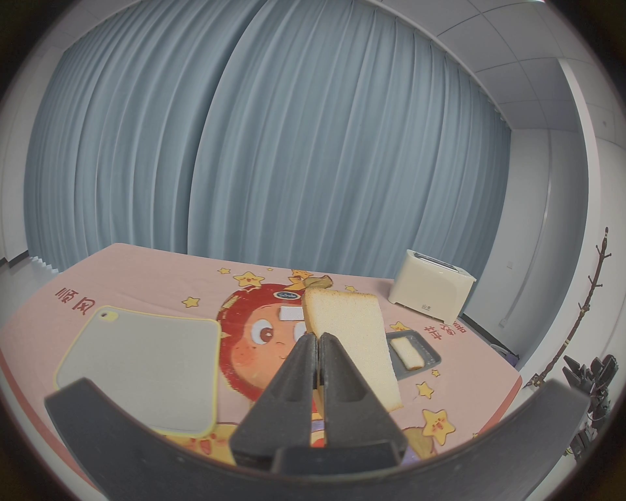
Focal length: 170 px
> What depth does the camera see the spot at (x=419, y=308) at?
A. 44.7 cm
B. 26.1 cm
A
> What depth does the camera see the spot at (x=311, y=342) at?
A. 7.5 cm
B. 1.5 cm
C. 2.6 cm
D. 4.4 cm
A
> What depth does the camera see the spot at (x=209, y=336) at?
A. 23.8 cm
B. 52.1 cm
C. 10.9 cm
A
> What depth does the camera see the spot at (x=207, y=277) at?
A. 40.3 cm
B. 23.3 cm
A
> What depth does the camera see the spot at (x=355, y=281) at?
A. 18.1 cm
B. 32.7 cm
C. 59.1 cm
C
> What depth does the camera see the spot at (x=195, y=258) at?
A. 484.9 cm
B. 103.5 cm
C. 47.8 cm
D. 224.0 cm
C
